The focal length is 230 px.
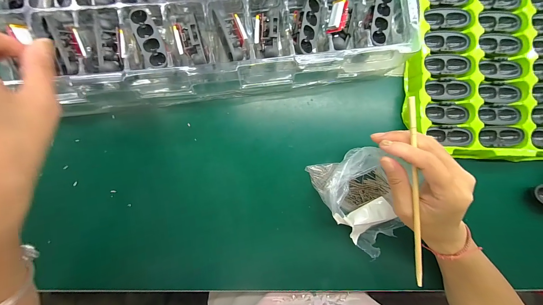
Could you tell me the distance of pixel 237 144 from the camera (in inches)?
11.92

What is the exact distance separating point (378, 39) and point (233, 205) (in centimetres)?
26.9

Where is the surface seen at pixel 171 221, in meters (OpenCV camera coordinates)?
(-0.138, 0.094, 0.313)

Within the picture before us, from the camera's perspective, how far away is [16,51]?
0.18m

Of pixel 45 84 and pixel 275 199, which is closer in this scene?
pixel 45 84

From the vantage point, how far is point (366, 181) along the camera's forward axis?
12.40 inches

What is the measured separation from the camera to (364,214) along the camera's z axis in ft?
0.96

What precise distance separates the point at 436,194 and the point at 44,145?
0.33 m

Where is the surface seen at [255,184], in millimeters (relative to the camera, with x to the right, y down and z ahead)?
(-21, 43, 304)

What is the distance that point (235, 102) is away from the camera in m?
0.30

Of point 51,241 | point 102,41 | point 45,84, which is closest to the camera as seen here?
point 45,84

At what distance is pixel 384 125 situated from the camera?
318 millimetres

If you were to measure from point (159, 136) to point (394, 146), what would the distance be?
0.915ft

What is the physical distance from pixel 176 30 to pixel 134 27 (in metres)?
0.04

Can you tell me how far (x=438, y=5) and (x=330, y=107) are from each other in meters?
0.20

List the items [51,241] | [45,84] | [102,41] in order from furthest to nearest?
[51,241] > [102,41] > [45,84]

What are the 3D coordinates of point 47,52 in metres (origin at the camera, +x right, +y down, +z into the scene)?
(-0.188, -0.084, 0.191)

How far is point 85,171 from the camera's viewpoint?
29.0 cm

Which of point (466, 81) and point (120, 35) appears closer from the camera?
point (120, 35)

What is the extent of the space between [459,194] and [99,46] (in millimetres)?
372

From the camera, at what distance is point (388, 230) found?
30.7 cm

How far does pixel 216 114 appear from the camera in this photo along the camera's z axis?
0.30m

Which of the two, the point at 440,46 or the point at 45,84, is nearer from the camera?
the point at 45,84
